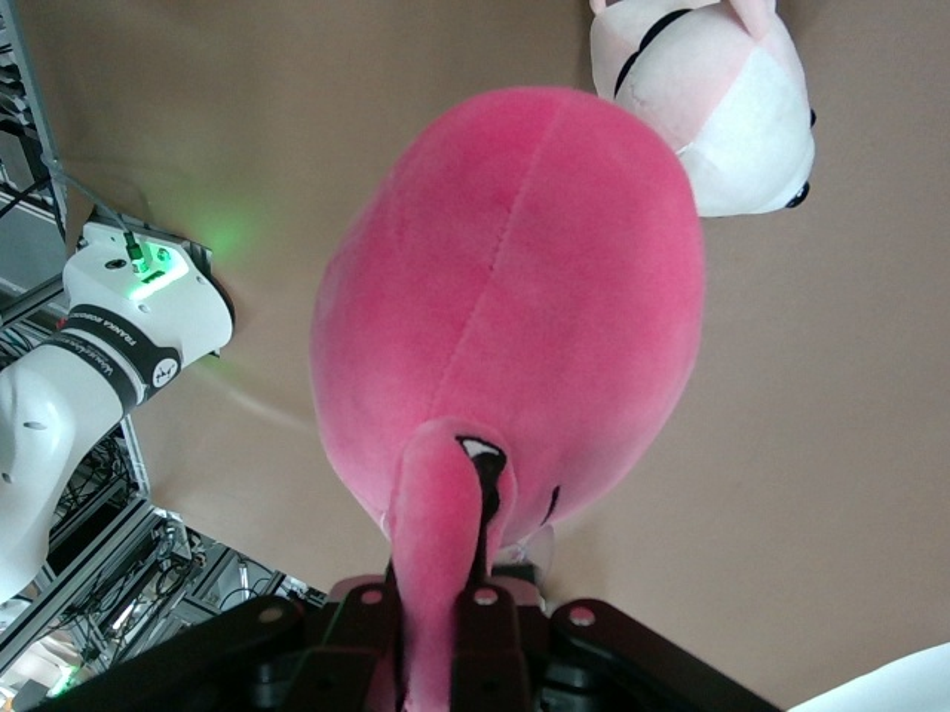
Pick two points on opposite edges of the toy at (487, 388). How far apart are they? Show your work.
Physical size ≈ 11.0 cm
Opposite edges: (328, 266), (613, 485)
Apparent size = √((613 - 328)² + (485 - 266)²) = 359 px
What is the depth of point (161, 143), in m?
0.601
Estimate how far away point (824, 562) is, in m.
0.662
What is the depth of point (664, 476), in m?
0.665
